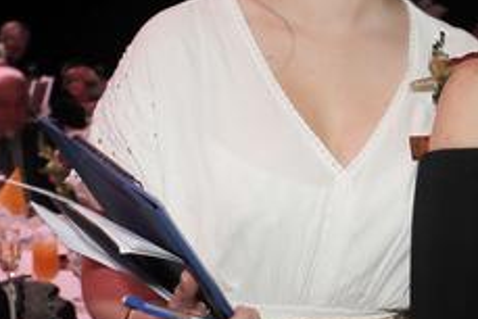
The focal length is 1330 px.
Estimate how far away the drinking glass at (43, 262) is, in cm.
385.7
